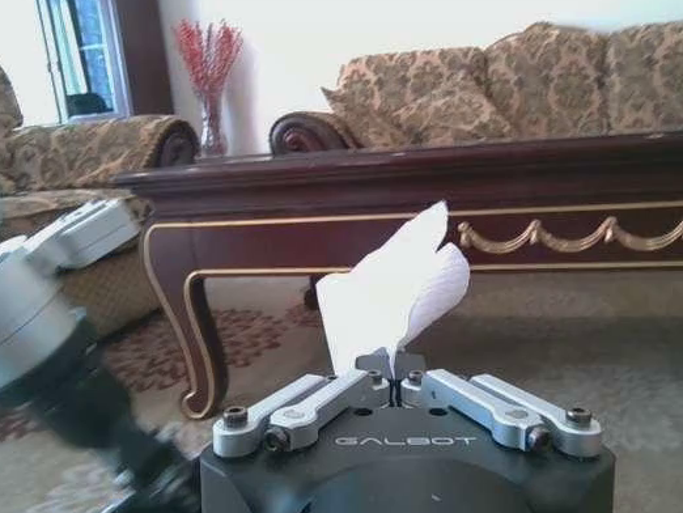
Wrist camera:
- d(the spot at pixel (141,157), the spot at pixel (644,242)) (inches): 55.7
- more remote of the spot at pixel (635,234) and the spot at pixel (487,53): spot at pixel (487,53)
- range to the spot at pixel (141,157) (inches): 63.7
- viewer distance to the spot at pixel (26,388) (inches): 11.1
- depth of the spot at pixel (644,242) (inches): 29.6
